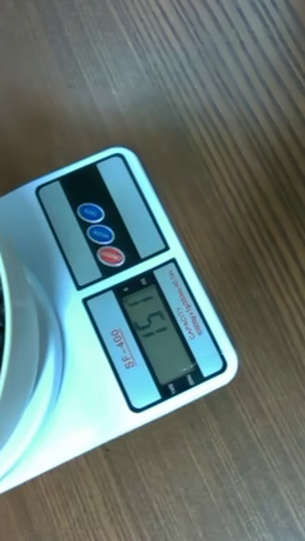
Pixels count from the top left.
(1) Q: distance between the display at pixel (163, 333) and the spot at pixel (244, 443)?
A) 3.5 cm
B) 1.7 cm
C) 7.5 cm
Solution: C
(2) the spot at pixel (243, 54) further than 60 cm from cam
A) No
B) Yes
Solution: A
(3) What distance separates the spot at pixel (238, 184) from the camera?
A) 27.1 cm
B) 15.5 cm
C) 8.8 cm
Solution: A
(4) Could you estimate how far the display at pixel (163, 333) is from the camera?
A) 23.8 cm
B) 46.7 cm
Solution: A
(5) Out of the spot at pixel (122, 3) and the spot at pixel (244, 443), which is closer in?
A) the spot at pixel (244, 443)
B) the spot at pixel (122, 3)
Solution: A
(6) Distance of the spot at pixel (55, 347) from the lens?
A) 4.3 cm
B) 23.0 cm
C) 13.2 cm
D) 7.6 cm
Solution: B
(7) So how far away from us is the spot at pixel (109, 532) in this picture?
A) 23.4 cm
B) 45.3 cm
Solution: A
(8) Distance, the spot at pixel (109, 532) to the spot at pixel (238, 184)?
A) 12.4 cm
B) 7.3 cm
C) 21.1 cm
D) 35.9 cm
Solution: C
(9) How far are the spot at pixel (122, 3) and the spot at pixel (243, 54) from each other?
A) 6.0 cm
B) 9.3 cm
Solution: B
